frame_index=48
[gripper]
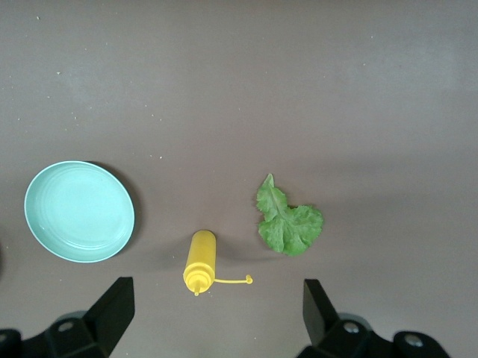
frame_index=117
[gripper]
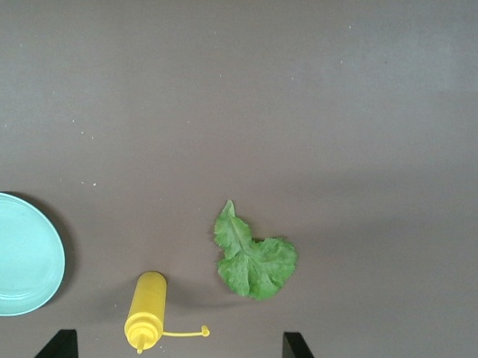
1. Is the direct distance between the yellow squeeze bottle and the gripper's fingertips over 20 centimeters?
Yes.
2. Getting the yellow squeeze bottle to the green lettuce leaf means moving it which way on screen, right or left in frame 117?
Right.
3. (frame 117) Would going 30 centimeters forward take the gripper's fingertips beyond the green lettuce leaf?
No.
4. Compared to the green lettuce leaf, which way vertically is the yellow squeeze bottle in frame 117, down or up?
Down.
